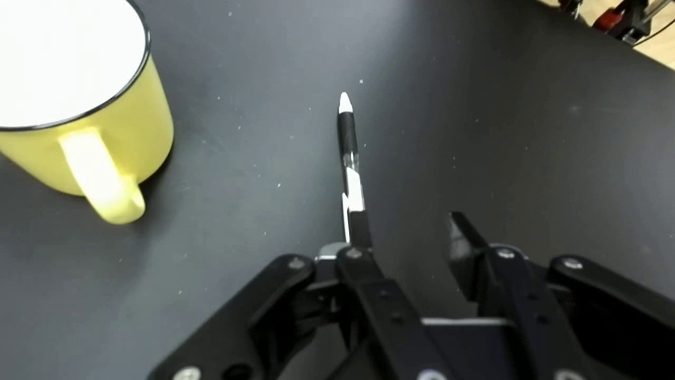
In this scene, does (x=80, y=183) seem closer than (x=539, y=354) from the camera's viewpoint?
No

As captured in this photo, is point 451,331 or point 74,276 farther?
point 74,276

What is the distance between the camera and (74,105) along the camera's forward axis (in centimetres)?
16.3

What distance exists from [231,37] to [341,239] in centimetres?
18.1

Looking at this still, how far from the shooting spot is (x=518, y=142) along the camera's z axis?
31.2cm

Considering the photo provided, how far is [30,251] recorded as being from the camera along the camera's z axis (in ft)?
0.708

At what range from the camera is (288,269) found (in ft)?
0.378

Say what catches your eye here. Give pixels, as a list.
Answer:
- pen (349, 139)

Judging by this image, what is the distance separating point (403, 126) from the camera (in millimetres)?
297

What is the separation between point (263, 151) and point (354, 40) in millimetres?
131

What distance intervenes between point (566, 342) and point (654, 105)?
389 mm

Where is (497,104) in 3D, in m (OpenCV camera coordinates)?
(0.132, -0.073, 0.324)

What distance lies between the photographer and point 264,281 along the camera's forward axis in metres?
0.110

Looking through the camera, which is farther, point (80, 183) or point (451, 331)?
point (80, 183)

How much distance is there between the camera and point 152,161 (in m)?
0.232

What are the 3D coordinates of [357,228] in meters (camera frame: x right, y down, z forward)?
(0.007, 0.014, 0.148)

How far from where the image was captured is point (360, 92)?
0.303 meters

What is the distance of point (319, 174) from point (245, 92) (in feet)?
0.275
